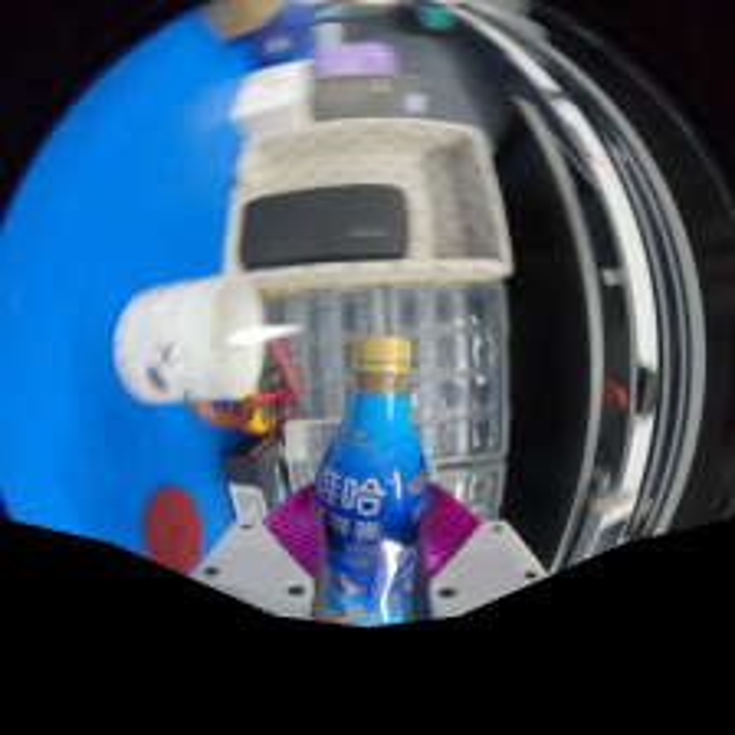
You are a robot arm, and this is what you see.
> What distance is there between point column 552, row 356 and point column 566, row 510?
(A) 23.0 centimetres
(B) 11.4 centimetres
(C) 5.7 centimetres
(A)
> How long would a straight line from point column 241, row 149 to point column 533, row 270 be?
(A) 198.3 centimetres
(B) 98.1 centimetres
(C) 48.6 centimetres
(D) 24.0 centimetres
(C)
> How far into the scene is point column 444, row 149, counting from the camera?
(A) 34.9 centimetres
(B) 282.8 centimetres
(C) 140.7 centimetres
(D) 70.0 centimetres
(A)
